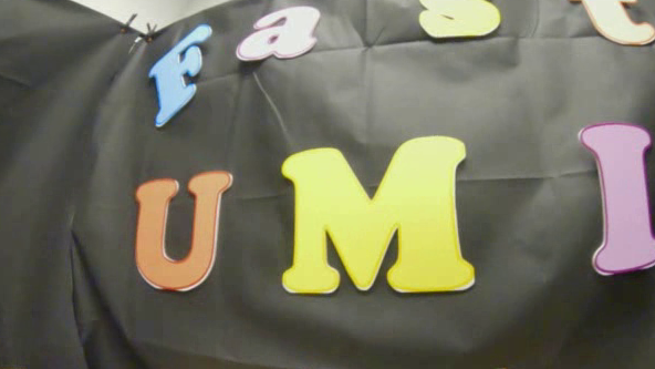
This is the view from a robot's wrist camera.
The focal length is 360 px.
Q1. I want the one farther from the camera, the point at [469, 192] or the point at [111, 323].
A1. the point at [111, 323]

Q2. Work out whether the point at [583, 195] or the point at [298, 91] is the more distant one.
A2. the point at [298, 91]

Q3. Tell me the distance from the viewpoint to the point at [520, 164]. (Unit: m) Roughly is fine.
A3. 0.56m

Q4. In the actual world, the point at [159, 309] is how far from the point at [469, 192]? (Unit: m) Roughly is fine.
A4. 0.75m

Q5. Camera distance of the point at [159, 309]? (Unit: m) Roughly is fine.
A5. 0.74m

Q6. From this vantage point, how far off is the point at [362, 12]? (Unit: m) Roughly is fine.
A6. 0.83m

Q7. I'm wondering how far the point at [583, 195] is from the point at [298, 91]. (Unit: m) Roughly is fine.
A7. 0.63m

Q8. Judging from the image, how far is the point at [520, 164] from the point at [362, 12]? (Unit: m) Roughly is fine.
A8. 0.60m

